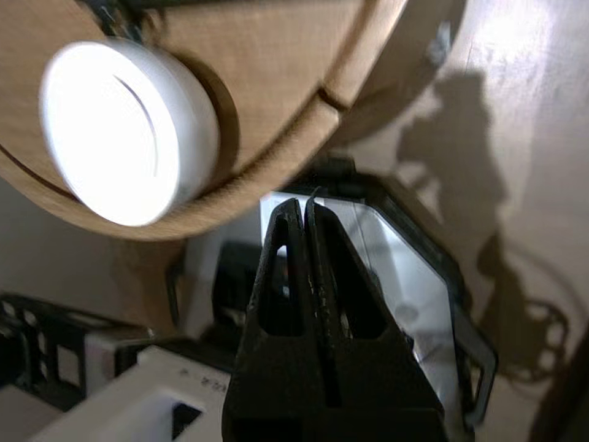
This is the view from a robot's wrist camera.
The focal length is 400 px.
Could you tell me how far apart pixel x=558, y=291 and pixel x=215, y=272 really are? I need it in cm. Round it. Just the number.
65
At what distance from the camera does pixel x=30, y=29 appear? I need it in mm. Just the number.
240
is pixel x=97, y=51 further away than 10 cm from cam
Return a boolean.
true
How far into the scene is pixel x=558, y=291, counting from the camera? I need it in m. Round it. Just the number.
0.77
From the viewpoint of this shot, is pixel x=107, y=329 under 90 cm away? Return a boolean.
true
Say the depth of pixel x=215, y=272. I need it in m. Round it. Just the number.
0.78
